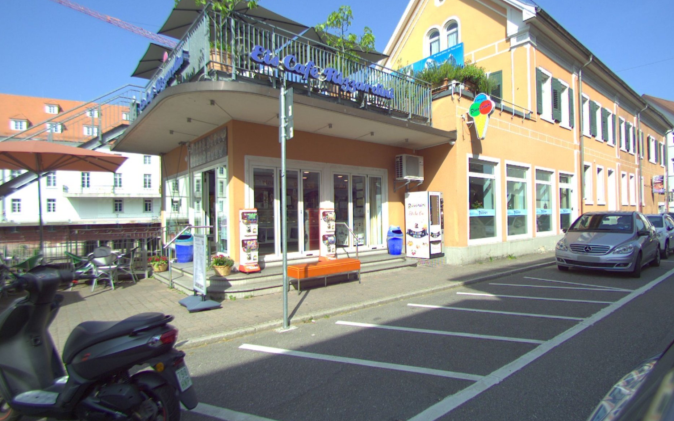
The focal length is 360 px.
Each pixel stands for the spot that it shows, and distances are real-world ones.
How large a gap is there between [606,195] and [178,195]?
20668mm

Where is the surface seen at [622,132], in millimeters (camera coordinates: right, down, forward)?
(16856, -4422, 21212)

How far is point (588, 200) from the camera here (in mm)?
17002

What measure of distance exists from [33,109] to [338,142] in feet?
201

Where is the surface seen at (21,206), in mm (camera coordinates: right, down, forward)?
(-40823, -542, 46433)

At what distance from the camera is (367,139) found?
9796 millimetres

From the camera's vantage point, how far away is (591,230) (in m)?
9.45

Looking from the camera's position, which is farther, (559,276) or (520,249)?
(520,249)

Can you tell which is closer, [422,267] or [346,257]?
[346,257]

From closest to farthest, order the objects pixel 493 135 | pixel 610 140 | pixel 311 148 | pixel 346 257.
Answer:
pixel 346 257
pixel 311 148
pixel 493 135
pixel 610 140

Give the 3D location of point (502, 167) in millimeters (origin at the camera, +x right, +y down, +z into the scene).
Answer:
(5438, -1359, 11814)

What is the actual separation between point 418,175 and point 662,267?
7.09 meters

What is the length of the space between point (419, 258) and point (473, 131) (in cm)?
399

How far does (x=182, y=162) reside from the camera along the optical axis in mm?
10081

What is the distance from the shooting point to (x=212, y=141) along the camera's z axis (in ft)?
26.9

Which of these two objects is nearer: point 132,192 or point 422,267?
point 422,267

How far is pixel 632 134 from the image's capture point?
2348 centimetres

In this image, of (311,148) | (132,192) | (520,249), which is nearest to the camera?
(311,148)

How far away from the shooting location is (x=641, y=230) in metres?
9.01

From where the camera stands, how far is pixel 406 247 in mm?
10738

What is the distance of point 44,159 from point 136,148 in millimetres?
2742

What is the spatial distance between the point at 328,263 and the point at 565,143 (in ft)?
44.3

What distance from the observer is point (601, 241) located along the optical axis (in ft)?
28.7
